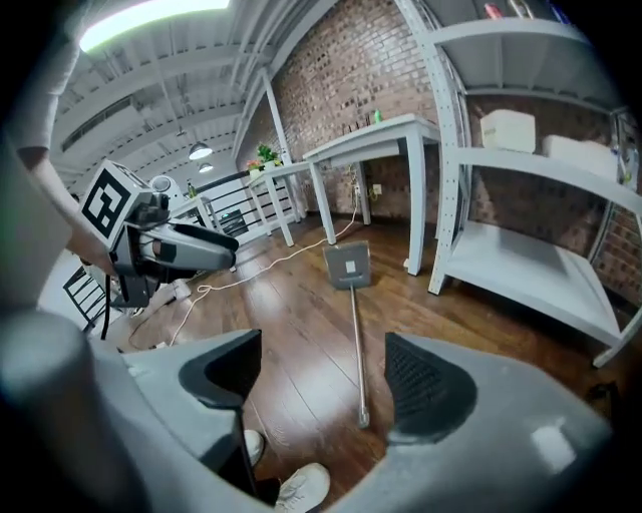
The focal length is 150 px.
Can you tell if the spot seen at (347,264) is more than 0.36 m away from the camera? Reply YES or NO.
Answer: YES.
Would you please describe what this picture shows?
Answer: A wide-angle view from a gripper shows a room with a wooden floor, a brick wall, white tables and shelves, a long-handled grey dustpan on the floor, and a person holding another gripper on the left.
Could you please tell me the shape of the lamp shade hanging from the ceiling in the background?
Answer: Rounded, like a dome
